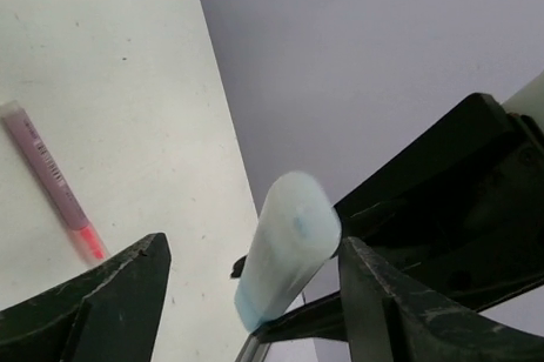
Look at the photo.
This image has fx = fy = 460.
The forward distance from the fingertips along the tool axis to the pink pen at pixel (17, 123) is 10.0 cm.
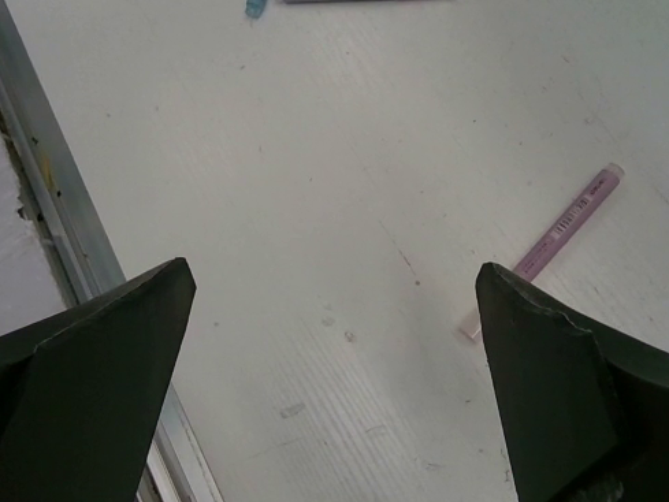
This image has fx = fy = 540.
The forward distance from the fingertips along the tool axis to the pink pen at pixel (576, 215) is 9.5 cm.
